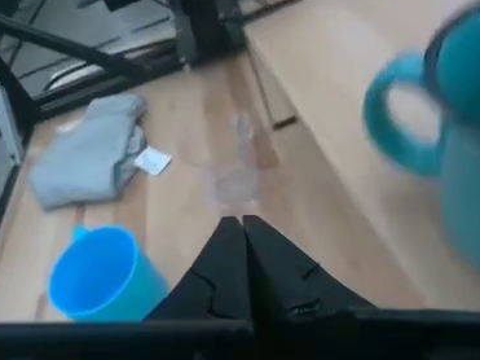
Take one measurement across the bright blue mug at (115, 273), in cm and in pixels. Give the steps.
True size ≈ 9.4 cm
Opposite edges: (52, 273), (158, 273)
Apparent size = 158 − 52 = 106 px
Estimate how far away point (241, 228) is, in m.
0.096
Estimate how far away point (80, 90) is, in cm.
76.4
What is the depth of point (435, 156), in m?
0.213
